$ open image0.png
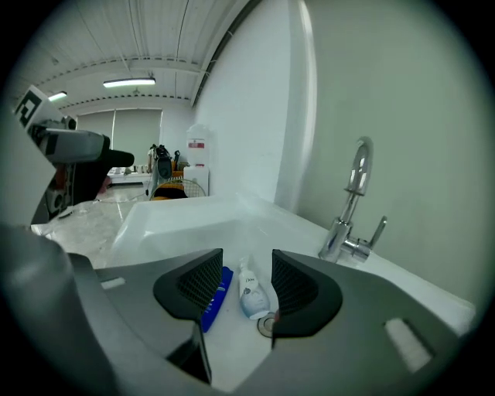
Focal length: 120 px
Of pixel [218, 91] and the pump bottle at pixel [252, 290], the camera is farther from pixel [218, 91].
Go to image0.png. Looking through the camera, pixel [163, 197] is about 93 cm away.
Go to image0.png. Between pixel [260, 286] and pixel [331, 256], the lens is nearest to pixel [331, 256].
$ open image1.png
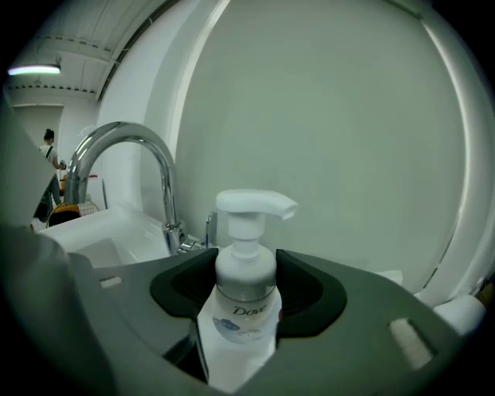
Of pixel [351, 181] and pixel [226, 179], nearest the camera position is pixel [351, 181].
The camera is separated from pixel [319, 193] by 28 cm.
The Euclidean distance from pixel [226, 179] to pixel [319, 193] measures 27 cm.
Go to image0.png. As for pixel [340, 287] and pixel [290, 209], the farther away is pixel [290, 209].
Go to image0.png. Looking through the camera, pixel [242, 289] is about 25 cm away.
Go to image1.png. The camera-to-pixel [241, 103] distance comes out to 30 cm.
